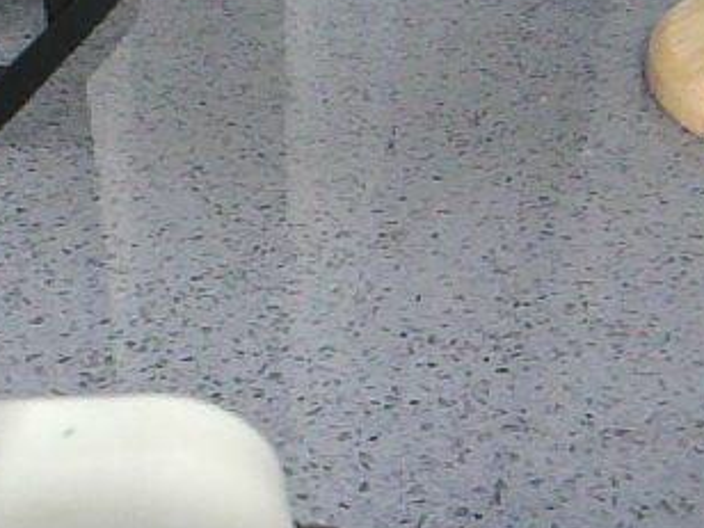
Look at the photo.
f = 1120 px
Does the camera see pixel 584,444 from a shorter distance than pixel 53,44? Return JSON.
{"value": true}
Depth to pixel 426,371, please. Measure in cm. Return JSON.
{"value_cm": 24.1}
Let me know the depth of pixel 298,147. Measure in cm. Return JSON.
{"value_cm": 32.0}
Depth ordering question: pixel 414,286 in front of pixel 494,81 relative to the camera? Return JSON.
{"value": true}
